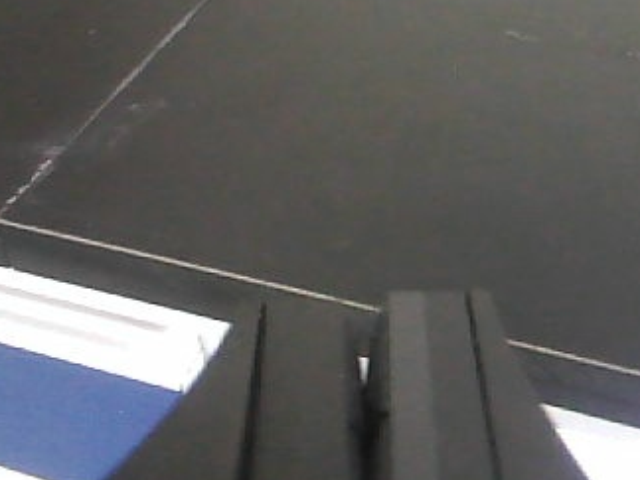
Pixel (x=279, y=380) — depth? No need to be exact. 10 centimetres.
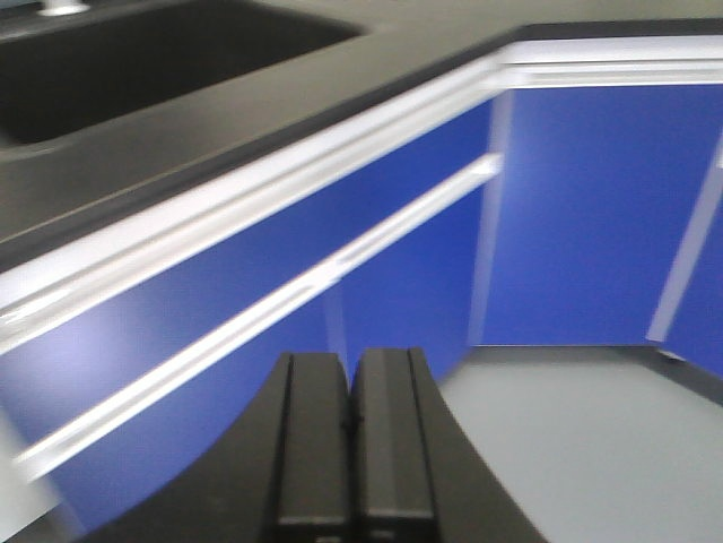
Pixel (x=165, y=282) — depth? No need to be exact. 52 centimetres.
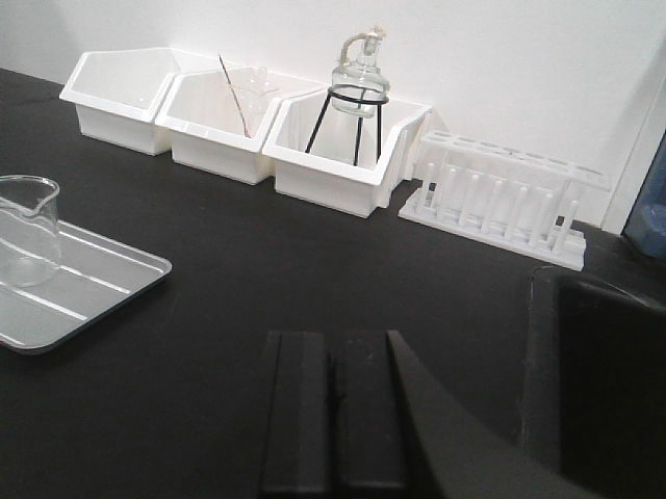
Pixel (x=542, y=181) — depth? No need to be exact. 61 centimetres.
